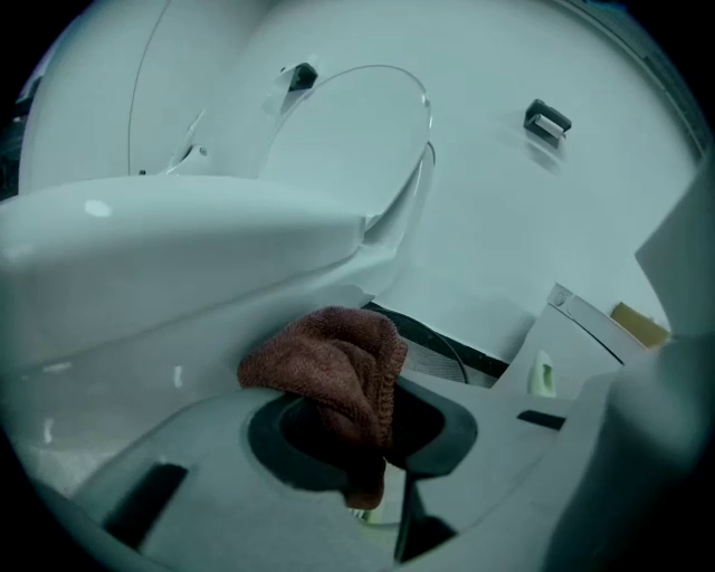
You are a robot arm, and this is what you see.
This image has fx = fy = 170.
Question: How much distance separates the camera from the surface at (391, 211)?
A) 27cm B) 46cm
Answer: A

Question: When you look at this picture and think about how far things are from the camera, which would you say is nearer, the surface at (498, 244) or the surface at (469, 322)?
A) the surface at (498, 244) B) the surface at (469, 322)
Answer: A

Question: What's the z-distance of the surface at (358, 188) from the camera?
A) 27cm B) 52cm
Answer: A

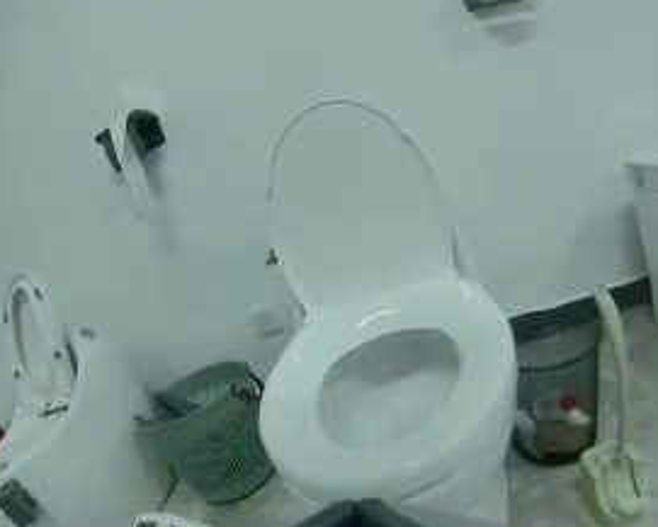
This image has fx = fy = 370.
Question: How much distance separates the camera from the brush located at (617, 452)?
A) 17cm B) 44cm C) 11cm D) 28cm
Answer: B

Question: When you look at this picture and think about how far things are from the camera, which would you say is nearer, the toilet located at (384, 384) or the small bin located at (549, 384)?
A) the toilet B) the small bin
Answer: B

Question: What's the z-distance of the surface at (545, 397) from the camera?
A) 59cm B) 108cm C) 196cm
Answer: A

